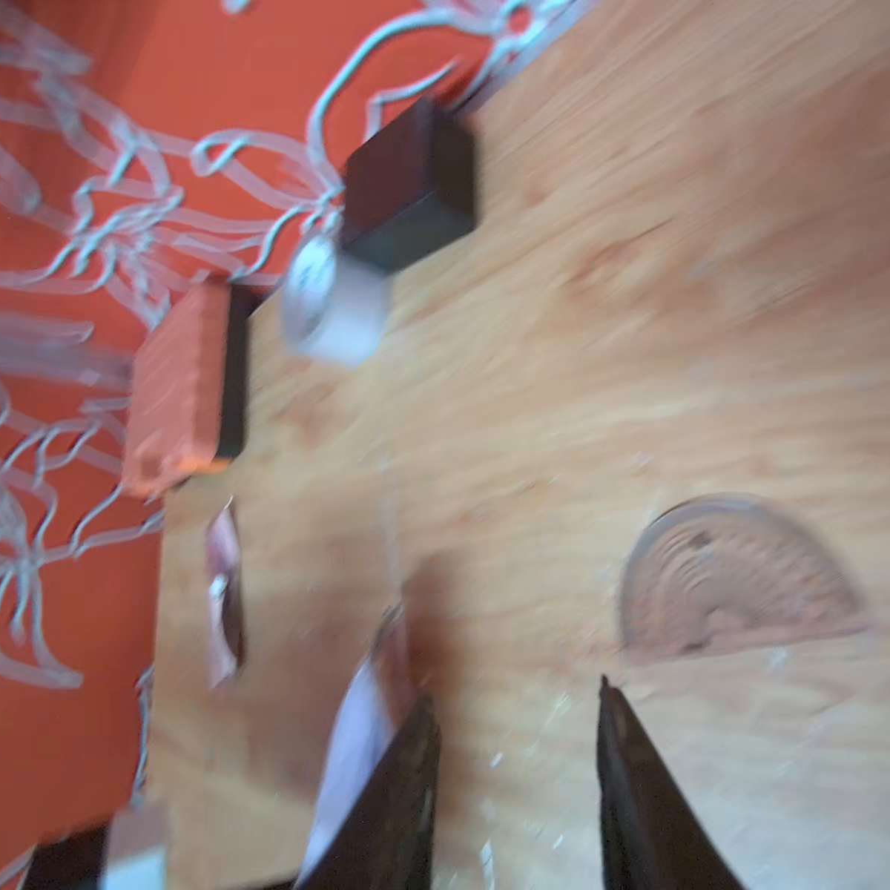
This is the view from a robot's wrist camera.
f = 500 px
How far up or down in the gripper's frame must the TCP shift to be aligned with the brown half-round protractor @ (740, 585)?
The gripper's vertical error to the brown half-round protractor @ (740, 585), expressed in its own frame, is 5.5 cm down.
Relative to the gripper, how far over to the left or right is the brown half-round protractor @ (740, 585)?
Roughly 8.9 cm to the right for the brown half-round protractor @ (740, 585).
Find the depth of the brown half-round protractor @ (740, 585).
Depth: 20.4 cm.
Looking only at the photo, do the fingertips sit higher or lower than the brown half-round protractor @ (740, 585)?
In the photo, the fingertips appear lower than the brown half-round protractor @ (740, 585).
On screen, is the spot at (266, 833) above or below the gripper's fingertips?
The spot at (266, 833) appears below the gripper's fingertips in the photo.
